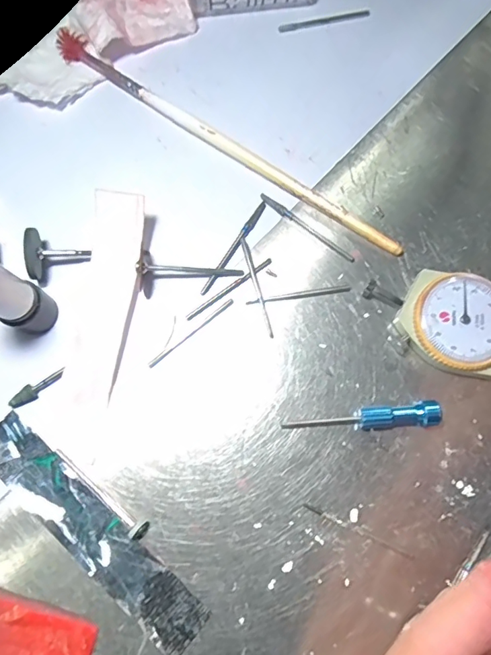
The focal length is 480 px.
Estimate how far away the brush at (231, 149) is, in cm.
21.7
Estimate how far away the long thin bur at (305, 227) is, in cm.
20.8
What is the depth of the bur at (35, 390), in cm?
19.5
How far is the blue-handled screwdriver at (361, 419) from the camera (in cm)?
18.6
